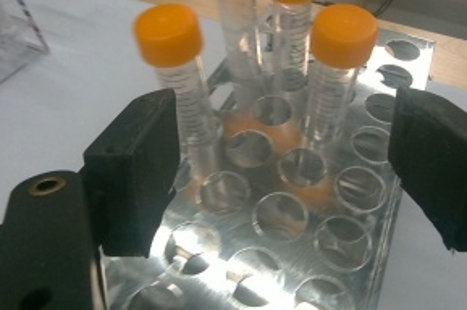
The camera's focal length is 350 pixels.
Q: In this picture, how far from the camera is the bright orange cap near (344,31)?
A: 10.9 cm or so.
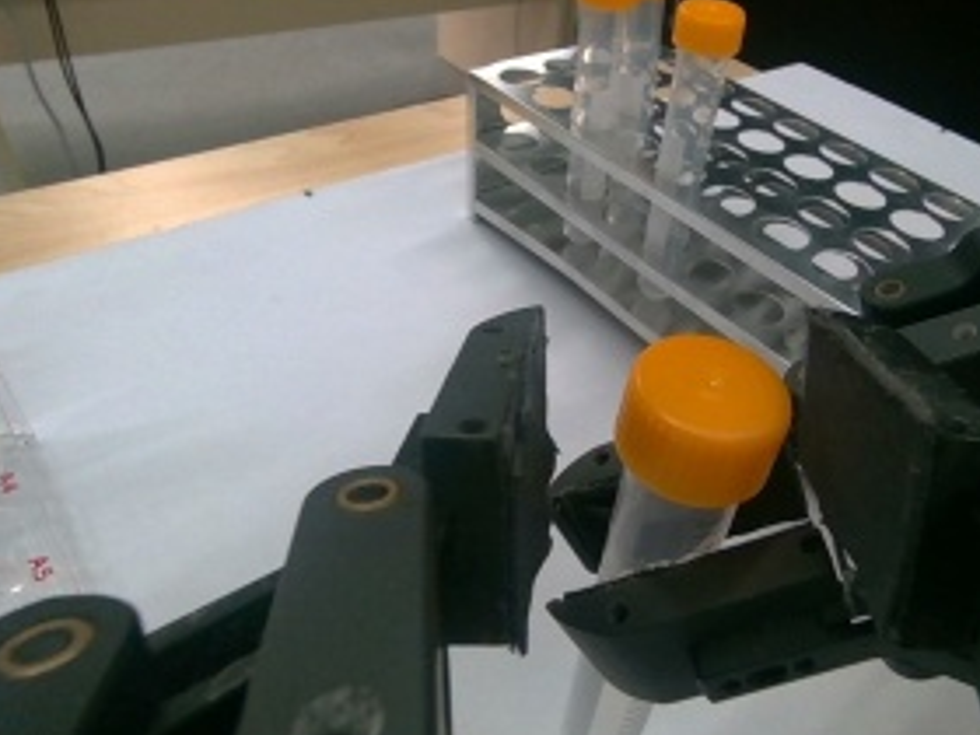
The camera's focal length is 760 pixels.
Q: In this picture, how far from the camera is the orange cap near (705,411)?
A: 9.2 cm or so.
